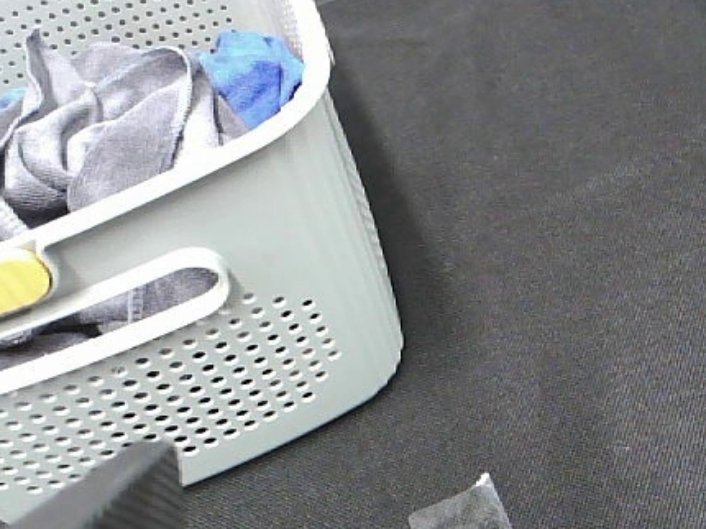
If the hand keeps moving straight where it points, how far until the fingertips are level with the basket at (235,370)? 232 mm
what move, relative to the hand itself, reaches the blue cloth at (255,69) 127 mm to the left / 16 mm up / 431 mm forward
Which way is the basket from the fingertips, left or right, and how far? 101 mm to the left
